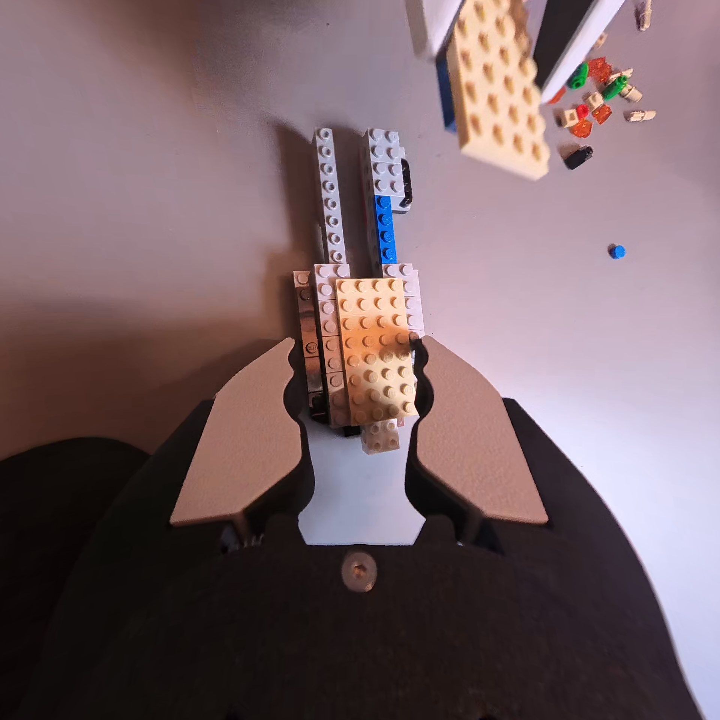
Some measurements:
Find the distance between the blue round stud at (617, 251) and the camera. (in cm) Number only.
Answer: 18.7
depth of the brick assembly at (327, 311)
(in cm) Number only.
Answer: 13.4
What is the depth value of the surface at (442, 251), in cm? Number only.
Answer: 16.9
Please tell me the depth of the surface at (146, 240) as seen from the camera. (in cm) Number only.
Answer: 14.0
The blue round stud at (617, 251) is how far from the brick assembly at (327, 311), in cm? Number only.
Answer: 18.7
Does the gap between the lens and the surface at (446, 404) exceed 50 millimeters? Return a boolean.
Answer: true
